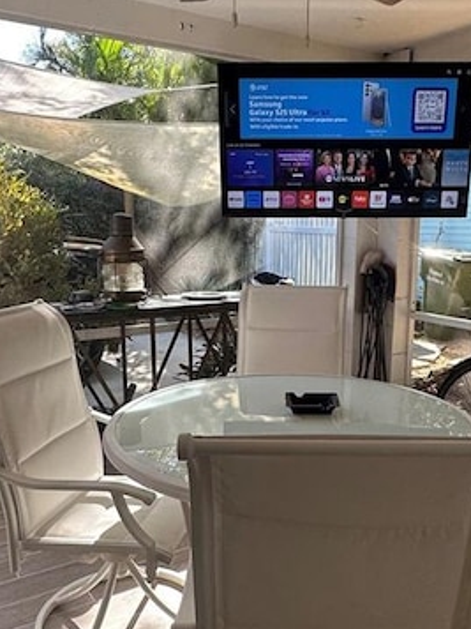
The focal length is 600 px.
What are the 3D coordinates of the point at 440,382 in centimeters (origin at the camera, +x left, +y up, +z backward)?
(-136, -46, -383)

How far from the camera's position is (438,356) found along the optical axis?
166 inches

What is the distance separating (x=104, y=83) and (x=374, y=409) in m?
2.44

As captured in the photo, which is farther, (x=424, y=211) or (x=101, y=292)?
(x=101, y=292)

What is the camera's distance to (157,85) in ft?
12.3

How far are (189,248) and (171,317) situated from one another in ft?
1.60

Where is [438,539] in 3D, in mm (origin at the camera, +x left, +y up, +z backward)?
(-343, -381, -958)

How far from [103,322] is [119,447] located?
1974mm

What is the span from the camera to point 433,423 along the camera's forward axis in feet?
6.55

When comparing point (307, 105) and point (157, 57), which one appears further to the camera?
point (157, 57)

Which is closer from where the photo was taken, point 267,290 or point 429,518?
point 429,518

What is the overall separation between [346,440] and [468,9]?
3.32 m

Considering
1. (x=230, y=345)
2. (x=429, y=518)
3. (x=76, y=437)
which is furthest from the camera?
(x=230, y=345)

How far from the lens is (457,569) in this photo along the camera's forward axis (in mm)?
990

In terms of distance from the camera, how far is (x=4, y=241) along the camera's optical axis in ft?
11.3

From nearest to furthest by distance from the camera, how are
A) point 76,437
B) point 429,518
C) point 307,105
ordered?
point 429,518
point 76,437
point 307,105

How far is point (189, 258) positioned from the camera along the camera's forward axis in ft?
13.4

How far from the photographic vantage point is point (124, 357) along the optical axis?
3941 mm

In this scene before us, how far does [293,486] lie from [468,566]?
368 mm

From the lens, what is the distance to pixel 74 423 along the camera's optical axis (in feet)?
7.26

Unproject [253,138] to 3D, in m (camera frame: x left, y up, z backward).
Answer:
(-0.10, 0.81, -2.86)

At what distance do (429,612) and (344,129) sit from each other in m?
2.30

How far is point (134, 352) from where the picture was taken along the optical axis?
4.00 m
